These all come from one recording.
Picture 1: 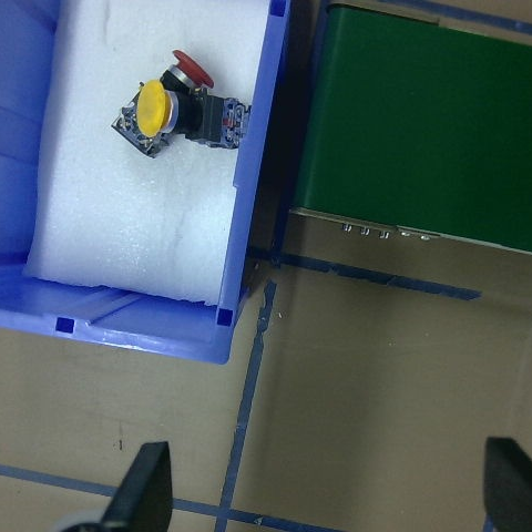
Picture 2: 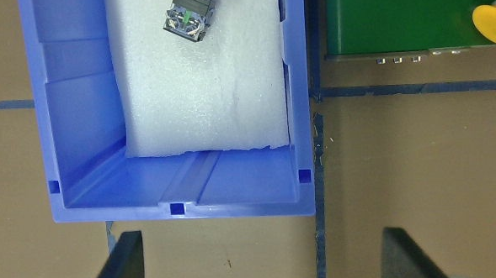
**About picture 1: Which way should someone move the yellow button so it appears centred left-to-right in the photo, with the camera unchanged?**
right

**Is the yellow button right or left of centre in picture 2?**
right

